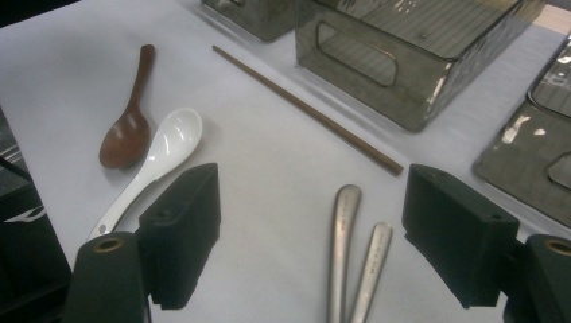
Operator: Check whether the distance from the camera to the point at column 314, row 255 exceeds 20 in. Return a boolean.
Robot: false
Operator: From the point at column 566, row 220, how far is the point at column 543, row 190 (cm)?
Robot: 2.6 cm
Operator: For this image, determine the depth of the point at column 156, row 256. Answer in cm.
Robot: 6.6 cm
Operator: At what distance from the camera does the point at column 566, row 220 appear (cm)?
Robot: 19.4 cm
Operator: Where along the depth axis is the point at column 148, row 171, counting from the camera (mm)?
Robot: 232 mm
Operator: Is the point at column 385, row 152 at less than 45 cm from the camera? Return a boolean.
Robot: true
